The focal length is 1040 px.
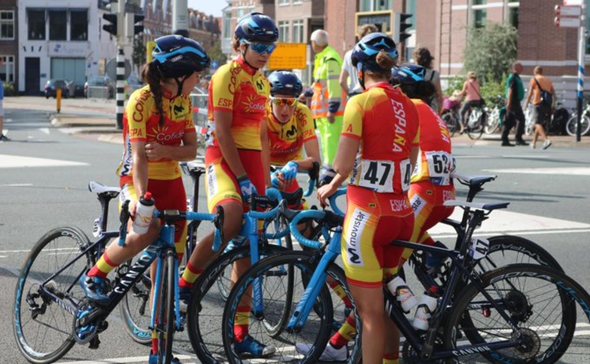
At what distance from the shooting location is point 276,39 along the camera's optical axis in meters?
6.20

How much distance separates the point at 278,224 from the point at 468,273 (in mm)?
1166

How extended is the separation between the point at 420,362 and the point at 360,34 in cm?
631

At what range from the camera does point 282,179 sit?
6367 mm

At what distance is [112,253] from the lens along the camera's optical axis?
17.6ft

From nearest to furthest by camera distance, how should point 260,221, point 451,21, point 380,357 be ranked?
1. point 380,357
2. point 260,221
3. point 451,21

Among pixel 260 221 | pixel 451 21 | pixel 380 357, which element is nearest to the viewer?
pixel 380 357

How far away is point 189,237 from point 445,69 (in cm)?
4237

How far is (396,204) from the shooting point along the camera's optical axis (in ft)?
16.5

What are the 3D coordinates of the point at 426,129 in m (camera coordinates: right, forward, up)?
(0.80, 6.31, 0.32)

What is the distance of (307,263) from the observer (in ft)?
16.8

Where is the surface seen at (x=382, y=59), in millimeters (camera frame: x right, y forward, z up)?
(421, 4996, 592)

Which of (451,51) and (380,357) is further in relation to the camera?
(451,51)

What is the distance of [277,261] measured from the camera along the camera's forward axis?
505 cm

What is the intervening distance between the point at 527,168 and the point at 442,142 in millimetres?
11917

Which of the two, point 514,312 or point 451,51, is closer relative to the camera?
point 514,312

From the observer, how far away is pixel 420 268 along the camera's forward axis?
19.0 feet

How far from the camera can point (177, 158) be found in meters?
5.57

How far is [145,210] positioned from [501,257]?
2.16 m

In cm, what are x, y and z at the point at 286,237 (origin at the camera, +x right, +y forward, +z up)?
(-5, 618, -33)

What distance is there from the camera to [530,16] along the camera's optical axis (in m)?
36.6

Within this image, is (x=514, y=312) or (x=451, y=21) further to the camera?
(x=451, y=21)

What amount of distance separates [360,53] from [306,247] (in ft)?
4.33
